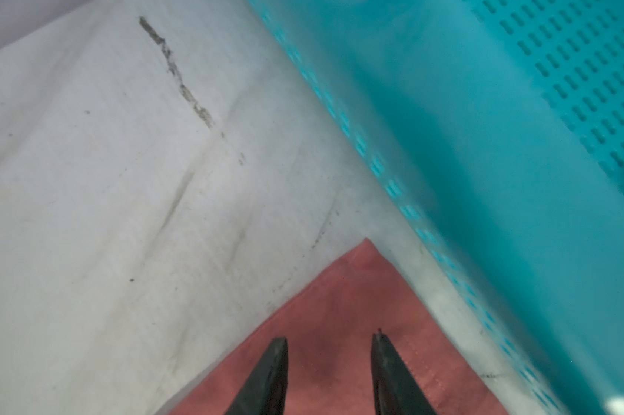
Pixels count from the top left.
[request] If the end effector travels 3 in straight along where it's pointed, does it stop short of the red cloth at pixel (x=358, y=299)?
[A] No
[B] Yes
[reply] [A]
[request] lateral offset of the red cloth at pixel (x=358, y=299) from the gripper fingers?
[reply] 1.4 cm to the right.
